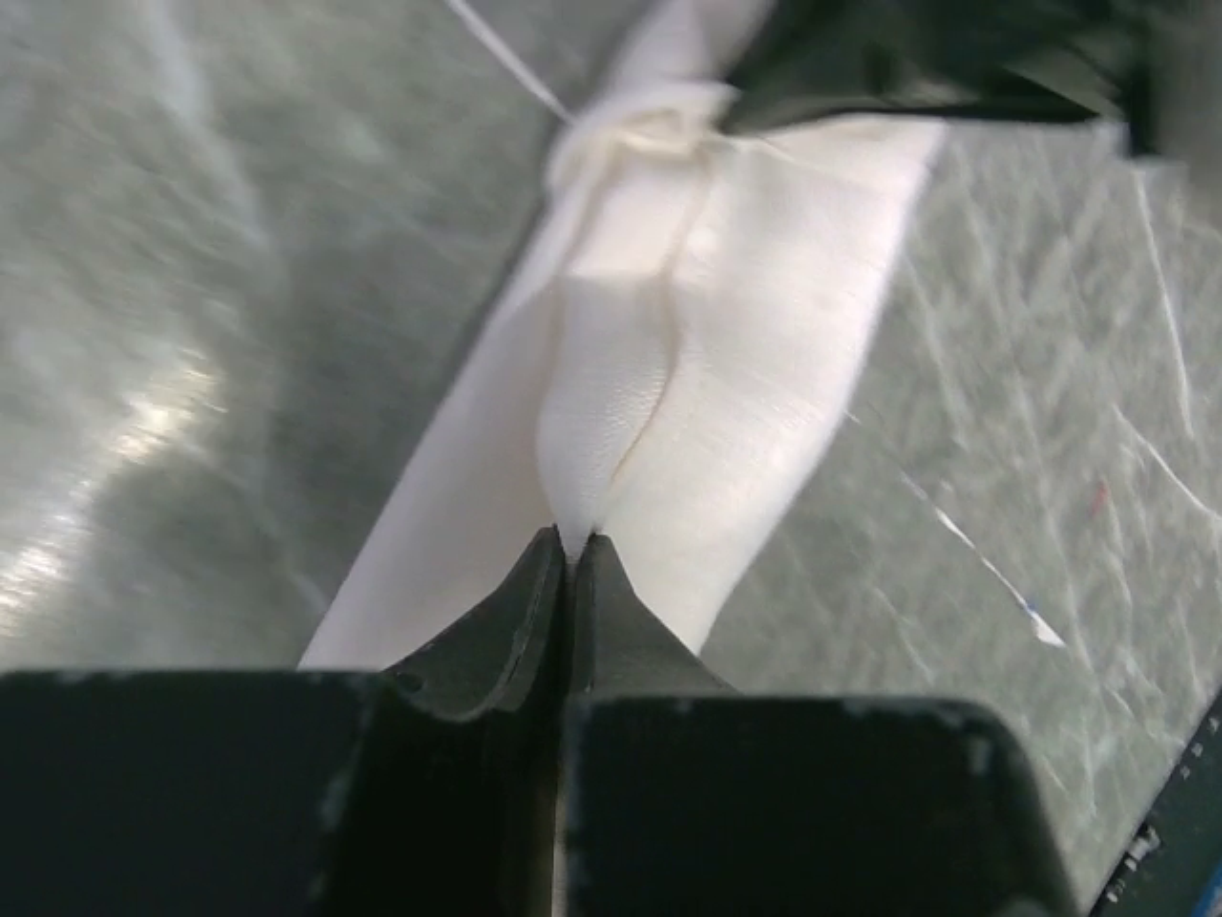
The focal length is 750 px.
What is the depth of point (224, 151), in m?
0.149
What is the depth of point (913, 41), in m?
0.098
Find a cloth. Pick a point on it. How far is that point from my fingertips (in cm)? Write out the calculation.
Where the fingertips would meet: pixel (578, 552), depth ≈ 14.9 cm
Cloth: pixel (652, 392), depth ≈ 17.9 cm
Ahead = object depth - fingertip depth = 17.9 - 14.9 = 3.0 cm
Right of the fingertips ≈ 1.6 cm
Down from the fingertips ≈ -3.5 cm
Total distance = sqrt(ahead^2 + right^2 + down^2) = sqrt(3.0^2 + 1.6^2 + (-3.5)^2) = 4.9 cm
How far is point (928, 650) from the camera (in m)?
0.246
